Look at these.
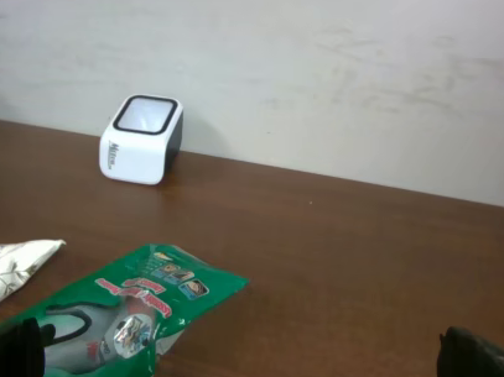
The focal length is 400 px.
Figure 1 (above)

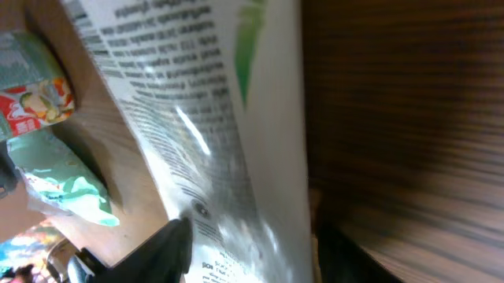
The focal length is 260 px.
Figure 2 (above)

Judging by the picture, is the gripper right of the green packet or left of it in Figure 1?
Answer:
right
